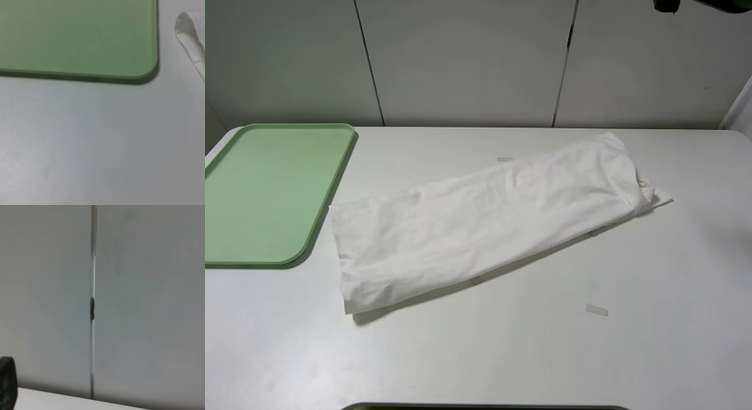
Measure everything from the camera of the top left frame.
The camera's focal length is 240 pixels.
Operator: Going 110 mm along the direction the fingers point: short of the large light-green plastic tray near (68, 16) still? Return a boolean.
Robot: true
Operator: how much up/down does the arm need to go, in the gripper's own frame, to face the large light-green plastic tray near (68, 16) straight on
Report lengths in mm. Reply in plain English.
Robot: Aligning the fingers with the large light-green plastic tray near (68, 16), as seen in the wrist camera, takes a vertical move of 32 mm up.
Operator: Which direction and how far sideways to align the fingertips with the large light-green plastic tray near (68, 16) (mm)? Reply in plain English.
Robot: The horizontal offset in the image from the tool tip to the large light-green plastic tray near (68, 16) is 32 mm to the left.
